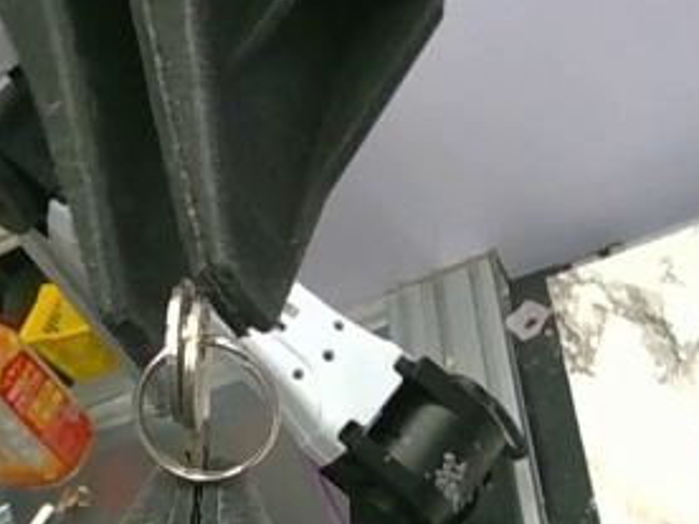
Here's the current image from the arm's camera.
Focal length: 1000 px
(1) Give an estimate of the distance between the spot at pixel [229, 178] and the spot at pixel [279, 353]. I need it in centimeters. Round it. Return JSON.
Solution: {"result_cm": 37}
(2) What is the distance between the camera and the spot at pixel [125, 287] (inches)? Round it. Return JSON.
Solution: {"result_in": 5}
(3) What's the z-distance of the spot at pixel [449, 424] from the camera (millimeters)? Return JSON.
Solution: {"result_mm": 503}
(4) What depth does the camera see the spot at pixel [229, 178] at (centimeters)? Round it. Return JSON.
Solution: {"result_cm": 13}
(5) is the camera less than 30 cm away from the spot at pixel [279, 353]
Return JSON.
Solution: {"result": false}
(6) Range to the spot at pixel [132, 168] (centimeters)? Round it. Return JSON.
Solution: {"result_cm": 14}
